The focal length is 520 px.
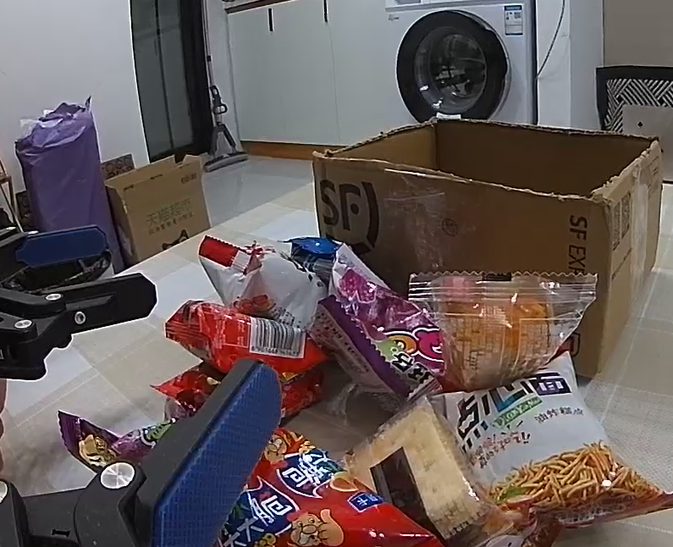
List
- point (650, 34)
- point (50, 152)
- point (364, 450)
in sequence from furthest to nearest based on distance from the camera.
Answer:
point (650, 34), point (50, 152), point (364, 450)

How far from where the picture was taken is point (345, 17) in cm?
244.1

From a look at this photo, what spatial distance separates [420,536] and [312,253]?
8.91 inches

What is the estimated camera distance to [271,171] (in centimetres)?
294.6

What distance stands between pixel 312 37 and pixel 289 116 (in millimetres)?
505

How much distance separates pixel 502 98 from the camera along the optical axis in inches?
79.76

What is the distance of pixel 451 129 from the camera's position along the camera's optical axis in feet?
1.522

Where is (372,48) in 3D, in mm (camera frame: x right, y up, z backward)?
(138, 1102, -2407)

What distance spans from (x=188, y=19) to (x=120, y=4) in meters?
1.135

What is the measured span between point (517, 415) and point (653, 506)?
0.070 m

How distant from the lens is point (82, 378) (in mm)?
367

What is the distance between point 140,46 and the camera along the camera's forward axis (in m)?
2.733

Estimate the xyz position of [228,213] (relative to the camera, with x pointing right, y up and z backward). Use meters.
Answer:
(-0.505, 0.260, -2.365)

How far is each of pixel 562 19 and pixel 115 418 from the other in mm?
2151

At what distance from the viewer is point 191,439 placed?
3.48 inches

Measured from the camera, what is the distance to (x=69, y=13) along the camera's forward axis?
170.4 centimetres

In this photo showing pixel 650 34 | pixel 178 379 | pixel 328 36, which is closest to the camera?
pixel 178 379

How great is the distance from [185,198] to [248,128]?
1510 mm

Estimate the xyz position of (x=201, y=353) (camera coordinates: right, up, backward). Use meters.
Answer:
(-0.076, -0.044, -0.278)

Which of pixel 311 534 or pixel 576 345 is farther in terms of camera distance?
pixel 576 345

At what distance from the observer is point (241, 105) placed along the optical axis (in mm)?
3209

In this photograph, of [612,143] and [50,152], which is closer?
[612,143]

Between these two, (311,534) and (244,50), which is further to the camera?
(244,50)
